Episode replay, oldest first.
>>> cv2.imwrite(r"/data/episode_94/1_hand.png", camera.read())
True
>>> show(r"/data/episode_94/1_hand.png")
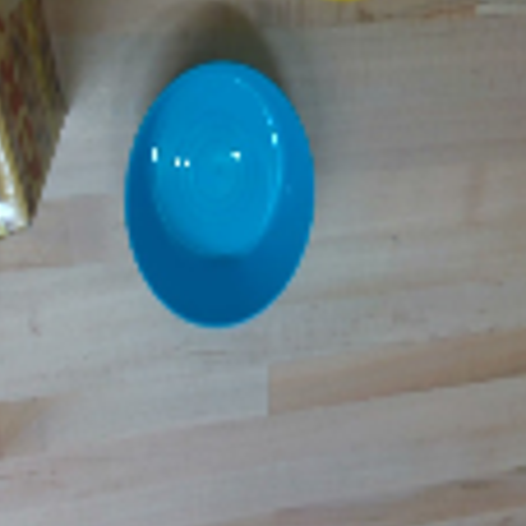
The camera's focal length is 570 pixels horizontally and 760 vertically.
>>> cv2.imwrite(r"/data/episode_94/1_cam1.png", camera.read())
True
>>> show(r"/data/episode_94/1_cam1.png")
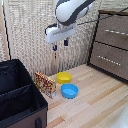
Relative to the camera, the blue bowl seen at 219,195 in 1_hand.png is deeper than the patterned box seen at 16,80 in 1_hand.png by 13cm.
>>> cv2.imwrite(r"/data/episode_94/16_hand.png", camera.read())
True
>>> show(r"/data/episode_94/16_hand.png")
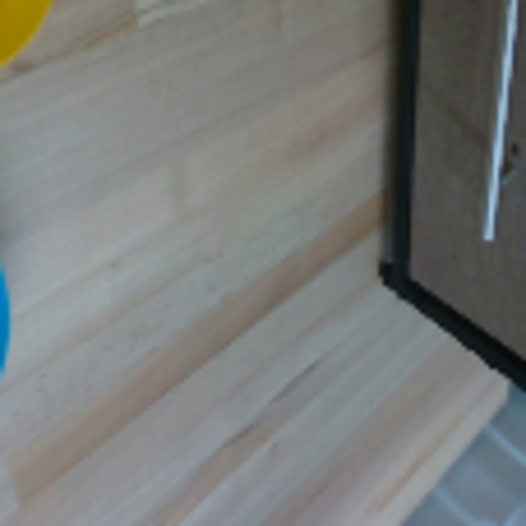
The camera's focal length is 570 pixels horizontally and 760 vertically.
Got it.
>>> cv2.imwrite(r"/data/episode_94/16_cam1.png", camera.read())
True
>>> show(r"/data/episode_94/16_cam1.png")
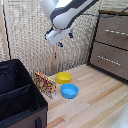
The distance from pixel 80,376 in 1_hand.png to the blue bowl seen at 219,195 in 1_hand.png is 15cm.
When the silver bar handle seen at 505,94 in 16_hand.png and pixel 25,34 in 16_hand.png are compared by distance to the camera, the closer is pixel 25,34 in 16_hand.png.
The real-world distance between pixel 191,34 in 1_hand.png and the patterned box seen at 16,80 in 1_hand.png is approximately 13cm.
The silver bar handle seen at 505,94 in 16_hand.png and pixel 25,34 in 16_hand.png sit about 39cm from each other.
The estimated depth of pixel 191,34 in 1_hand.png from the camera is 38cm.
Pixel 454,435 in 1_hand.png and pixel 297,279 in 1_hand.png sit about 20cm from each other.
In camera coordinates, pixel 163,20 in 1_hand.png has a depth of 37cm.
